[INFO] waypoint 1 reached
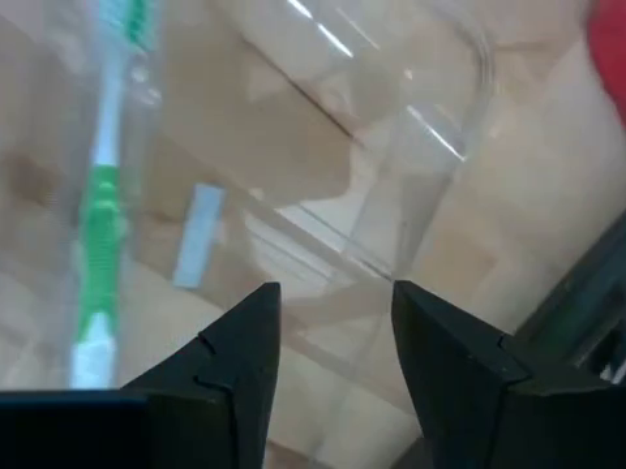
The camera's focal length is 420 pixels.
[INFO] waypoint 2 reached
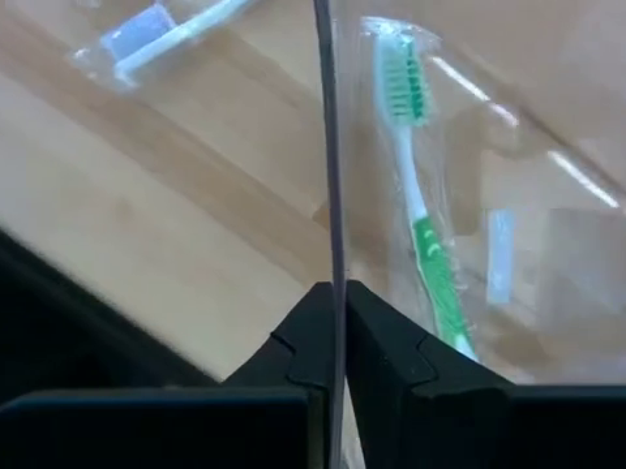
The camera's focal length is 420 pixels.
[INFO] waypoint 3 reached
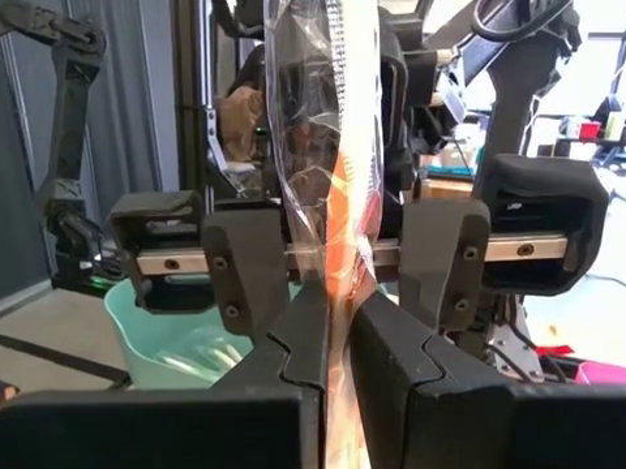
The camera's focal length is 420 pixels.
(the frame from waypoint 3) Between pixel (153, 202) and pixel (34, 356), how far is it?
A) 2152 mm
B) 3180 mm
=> A
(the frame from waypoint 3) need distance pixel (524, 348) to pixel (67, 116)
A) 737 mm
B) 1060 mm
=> A
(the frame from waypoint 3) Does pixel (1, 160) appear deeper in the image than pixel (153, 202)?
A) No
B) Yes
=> B
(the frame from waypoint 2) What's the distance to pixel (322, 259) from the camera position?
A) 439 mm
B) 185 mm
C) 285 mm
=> B
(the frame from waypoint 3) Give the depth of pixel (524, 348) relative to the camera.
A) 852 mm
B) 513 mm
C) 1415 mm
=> B
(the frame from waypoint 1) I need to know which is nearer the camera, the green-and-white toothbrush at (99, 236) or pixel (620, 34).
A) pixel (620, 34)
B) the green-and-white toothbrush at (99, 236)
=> B
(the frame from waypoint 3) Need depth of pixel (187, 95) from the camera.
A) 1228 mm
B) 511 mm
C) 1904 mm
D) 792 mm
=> B
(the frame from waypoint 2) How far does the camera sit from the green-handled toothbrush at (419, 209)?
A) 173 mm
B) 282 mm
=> A
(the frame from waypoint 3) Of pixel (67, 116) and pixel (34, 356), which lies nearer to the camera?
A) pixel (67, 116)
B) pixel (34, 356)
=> A
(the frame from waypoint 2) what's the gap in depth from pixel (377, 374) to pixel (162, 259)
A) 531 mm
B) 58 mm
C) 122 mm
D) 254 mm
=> C
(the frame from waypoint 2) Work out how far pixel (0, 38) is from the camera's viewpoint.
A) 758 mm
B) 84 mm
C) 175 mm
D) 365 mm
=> C
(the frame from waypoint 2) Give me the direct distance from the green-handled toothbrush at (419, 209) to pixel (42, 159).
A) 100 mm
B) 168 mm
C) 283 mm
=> B
